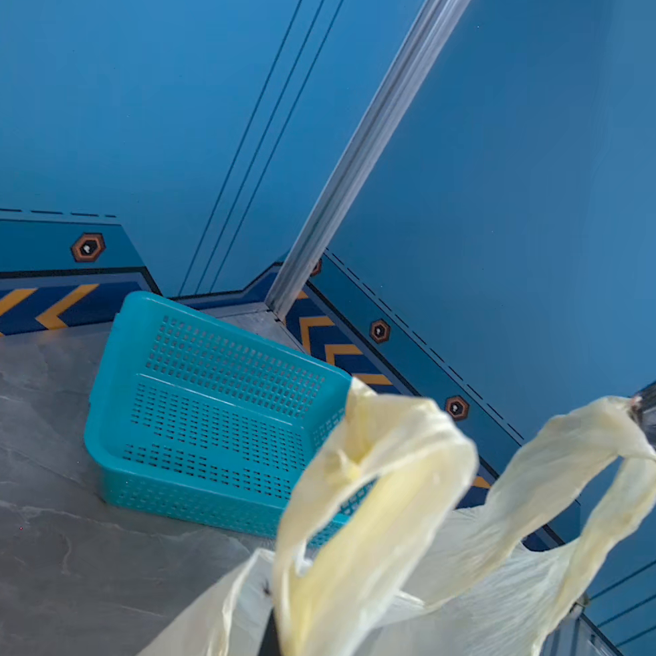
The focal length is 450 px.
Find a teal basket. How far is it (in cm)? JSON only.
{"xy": [216, 410], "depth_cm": 64.8}
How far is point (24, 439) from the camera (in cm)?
47.6
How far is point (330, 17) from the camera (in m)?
0.58
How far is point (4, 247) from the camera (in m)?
0.50
